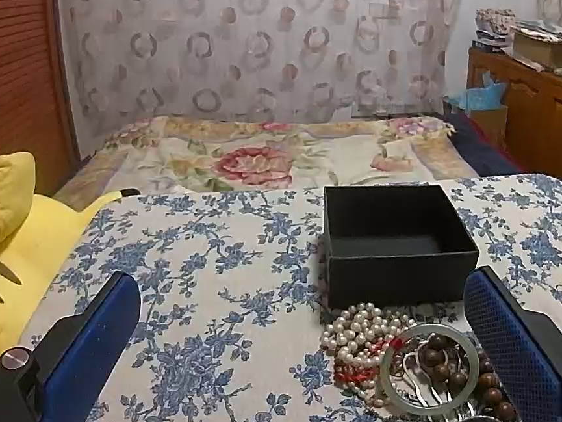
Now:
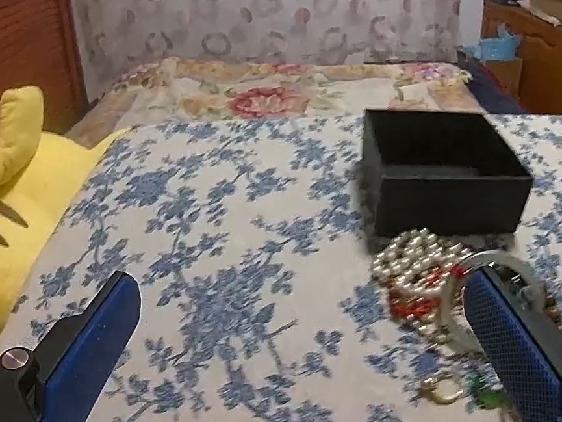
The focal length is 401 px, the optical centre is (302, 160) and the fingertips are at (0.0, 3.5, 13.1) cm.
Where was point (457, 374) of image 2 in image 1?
out of view
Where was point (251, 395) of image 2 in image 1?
out of view
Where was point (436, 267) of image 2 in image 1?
[380, 338]
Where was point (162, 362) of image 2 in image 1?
[134, 415]
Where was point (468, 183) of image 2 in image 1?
[414, 259]
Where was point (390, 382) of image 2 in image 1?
out of view
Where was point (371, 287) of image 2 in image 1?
[320, 356]
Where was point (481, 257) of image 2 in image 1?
[424, 328]
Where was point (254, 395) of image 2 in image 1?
out of view
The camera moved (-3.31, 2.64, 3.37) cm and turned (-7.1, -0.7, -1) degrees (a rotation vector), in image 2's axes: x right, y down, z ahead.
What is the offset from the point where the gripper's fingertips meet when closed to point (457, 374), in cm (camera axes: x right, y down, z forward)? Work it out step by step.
Match in image 1: out of view, so can't triangulate
Estimated depth: about 20.1 cm
Right of the camera: about 9.2 cm
Down from the camera: about 12.7 cm
From the fingertips = (right, down, depth) - fingertips = (9.2, 12.7, 20.1) - (0.0, 3.5, 13.1) = (9.2, 9.2, 7.0) cm
Between the fingers? no
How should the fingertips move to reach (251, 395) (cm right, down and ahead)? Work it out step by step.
Match in image 1: out of view, so can't triangulate
Estimated depth: about 19.4 cm
Right of the camera: about -2.8 cm
Down from the camera: about 13.1 cm
From the fingertips = (right, down, depth) - fingertips = (-2.8, 13.1, 19.4) - (0.0, 3.5, 13.1) = (-2.8, 9.6, 6.3) cm
Between the fingers? no
